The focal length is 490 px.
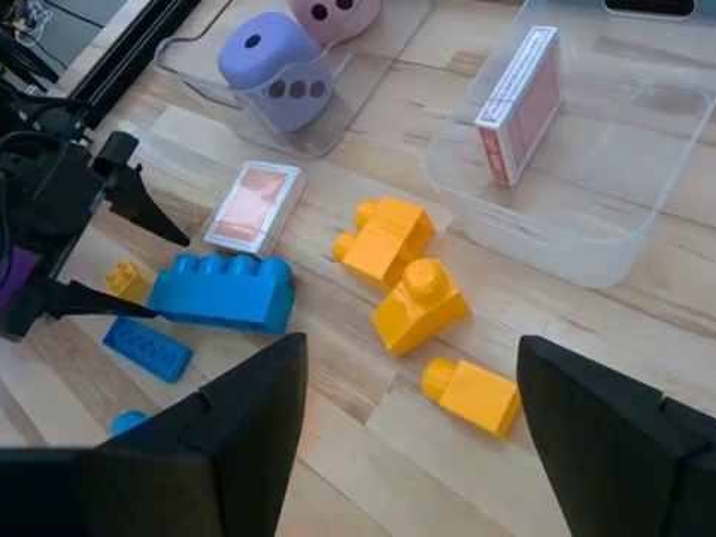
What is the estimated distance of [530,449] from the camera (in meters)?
0.29

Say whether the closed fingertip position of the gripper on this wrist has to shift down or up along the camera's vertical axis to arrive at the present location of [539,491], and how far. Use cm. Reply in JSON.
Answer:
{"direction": "down", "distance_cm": 11.1}

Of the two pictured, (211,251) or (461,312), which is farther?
(211,251)

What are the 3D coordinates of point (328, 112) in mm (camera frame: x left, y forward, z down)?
(29, 483, -155)

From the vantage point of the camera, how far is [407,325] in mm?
321

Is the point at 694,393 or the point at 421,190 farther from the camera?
the point at 421,190

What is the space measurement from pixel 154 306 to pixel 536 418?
38.8 centimetres

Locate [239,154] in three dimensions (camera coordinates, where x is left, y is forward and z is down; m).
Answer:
(0.125, 0.514, -0.120)

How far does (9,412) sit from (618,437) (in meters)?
0.57

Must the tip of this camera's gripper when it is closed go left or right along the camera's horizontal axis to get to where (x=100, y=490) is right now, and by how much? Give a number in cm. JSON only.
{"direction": "left", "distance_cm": 3.3}

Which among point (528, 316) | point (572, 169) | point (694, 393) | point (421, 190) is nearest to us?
point (694, 393)

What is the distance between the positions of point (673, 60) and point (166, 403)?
1.610 ft

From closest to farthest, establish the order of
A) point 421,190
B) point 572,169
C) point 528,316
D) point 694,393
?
point 694,393, point 528,316, point 572,169, point 421,190

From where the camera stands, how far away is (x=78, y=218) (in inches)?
13.26

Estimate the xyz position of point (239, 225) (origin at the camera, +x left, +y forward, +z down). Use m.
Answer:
(0.107, 0.440, -0.038)

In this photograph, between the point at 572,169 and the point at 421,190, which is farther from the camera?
the point at 421,190

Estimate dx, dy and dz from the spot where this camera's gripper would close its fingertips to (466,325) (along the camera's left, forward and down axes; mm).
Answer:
(-63, 229, 21)

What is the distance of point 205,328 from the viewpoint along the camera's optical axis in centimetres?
42.9

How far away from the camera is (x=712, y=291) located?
287mm

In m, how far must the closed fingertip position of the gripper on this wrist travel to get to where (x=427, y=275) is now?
0.20

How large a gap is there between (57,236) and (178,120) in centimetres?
28.0

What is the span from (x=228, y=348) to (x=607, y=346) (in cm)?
28.8

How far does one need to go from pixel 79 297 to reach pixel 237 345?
0.405ft

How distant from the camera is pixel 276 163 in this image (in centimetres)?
48.4

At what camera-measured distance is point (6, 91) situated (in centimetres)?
57.4

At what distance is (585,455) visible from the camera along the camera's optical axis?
77mm

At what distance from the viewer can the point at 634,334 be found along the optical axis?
0.965 ft
